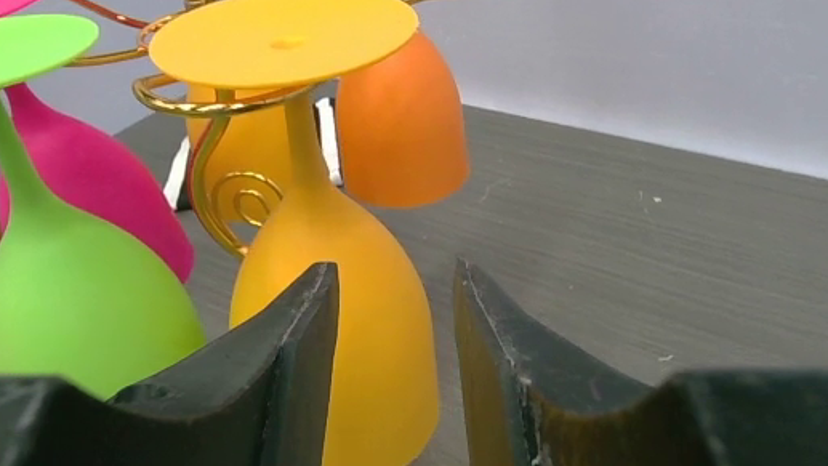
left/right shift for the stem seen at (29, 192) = Left: 0.122 m
